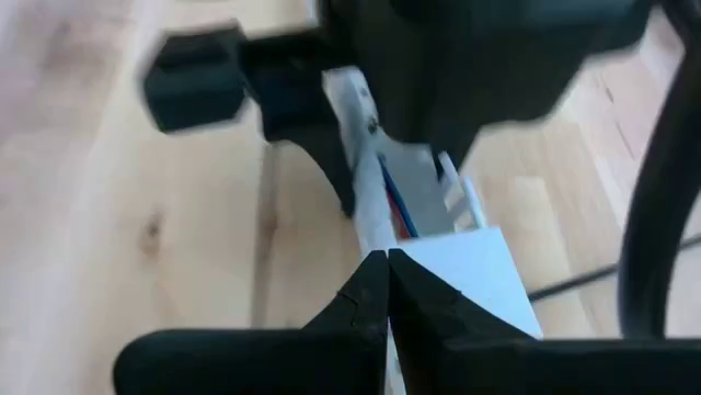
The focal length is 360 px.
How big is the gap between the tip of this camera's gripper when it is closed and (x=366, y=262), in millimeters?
17

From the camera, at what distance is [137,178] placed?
19.1 cm

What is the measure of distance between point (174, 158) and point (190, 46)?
94 mm

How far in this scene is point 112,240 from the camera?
0.569 ft

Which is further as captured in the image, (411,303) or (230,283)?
(230,283)

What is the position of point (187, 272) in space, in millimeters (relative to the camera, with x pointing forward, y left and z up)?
(171, 79, -35)

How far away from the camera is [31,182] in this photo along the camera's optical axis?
0.18m

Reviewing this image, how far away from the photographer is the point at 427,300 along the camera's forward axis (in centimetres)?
7.2

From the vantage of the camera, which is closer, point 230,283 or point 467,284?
point 467,284

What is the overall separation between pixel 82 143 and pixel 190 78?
121mm

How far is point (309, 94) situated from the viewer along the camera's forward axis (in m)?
0.14

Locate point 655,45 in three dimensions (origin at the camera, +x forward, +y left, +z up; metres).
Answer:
(0.307, -0.265, 0.134)

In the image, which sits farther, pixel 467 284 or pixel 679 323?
pixel 679 323

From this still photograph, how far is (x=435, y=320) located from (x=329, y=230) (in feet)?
0.43

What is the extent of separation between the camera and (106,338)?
0.499 feet

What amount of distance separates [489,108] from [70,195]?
203 millimetres

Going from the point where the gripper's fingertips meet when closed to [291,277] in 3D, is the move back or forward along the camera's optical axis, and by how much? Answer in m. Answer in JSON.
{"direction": "forward", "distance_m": 0.067}

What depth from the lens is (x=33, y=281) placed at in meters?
0.16

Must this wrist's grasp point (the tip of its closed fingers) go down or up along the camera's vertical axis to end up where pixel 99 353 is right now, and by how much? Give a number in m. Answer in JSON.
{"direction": "down", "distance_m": 0.047}

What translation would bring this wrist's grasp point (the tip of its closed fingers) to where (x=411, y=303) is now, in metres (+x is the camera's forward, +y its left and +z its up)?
(-0.033, -0.002, -0.004)

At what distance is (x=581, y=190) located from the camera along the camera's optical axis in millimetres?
227

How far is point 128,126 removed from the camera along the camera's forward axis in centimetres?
20.4

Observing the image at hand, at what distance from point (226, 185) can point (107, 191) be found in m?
0.06

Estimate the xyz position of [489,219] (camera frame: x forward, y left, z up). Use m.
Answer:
(0.208, -0.080, -0.012)

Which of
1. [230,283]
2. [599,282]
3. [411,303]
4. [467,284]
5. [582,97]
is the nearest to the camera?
[411,303]

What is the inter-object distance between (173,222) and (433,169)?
0.14 m

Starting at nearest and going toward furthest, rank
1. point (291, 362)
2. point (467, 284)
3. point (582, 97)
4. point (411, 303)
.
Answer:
point (291, 362)
point (411, 303)
point (467, 284)
point (582, 97)
